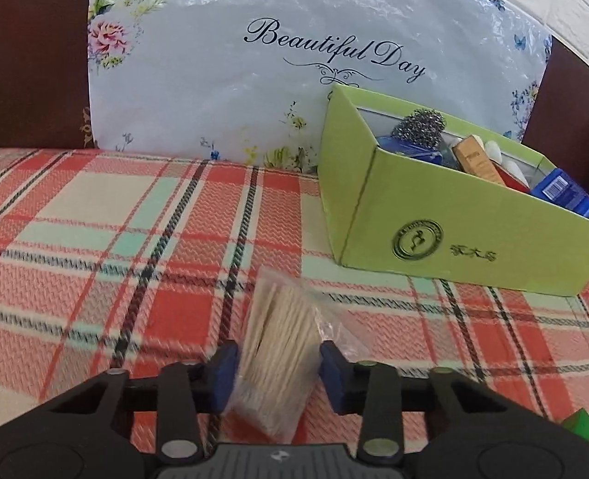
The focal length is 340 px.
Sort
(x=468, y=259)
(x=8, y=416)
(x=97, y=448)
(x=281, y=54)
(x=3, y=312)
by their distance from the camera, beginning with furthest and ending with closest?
(x=281, y=54)
(x=468, y=259)
(x=3, y=312)
(x=8, y=416)
(x=97, y=448)

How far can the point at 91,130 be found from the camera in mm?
311

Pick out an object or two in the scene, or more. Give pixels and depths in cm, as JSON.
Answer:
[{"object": "lime-green cardboard box", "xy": [459, 230], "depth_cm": 21.4}, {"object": "floral plastic bag", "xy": [284, 69], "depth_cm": 29.6}, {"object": "brown headboard", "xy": [36, 64], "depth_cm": 25.5}]

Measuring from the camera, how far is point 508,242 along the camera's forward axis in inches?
8.71

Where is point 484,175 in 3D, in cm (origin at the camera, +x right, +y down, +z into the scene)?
(14.7, -5.2, 23.4)

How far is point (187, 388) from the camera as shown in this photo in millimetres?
80

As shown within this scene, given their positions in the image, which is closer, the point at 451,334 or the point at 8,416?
the point at 8,416

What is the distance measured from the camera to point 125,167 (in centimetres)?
28.9

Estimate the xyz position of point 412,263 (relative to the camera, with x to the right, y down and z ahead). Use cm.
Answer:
(8.4, 1.6, 23.3)

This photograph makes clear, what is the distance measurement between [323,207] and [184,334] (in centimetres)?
16.9

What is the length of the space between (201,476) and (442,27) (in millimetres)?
374

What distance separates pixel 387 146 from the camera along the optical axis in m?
0.262

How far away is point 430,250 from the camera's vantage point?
22.5 cm

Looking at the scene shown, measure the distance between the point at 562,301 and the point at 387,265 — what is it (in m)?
0.216

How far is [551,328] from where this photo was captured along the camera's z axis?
23.0 centimetres

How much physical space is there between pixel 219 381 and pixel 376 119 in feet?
0.985

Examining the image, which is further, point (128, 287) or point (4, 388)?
point (128, 287)

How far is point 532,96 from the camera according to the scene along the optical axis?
0.308m
